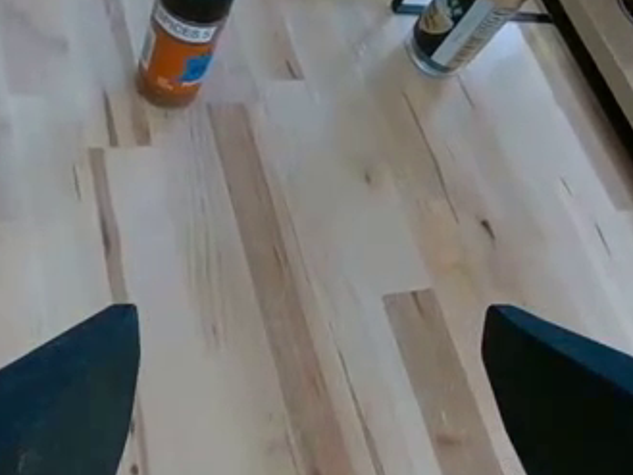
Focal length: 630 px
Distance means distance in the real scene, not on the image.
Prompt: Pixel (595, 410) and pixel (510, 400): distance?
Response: Close to 0.8 inches.

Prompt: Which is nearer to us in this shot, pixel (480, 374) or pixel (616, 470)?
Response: Closer: pixel (616, 470)

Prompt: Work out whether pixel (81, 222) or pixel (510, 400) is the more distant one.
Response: Looks like pixel (81, 222).

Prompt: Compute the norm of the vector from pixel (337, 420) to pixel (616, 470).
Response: About 12.2 inches.

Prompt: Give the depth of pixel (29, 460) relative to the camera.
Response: That's 2.5 inches.

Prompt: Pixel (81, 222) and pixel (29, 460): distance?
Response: Close to 12.6 inches.

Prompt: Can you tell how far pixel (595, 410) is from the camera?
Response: 3.2 inches from the camera.

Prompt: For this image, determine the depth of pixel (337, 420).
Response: Maybe 14.8 inches.

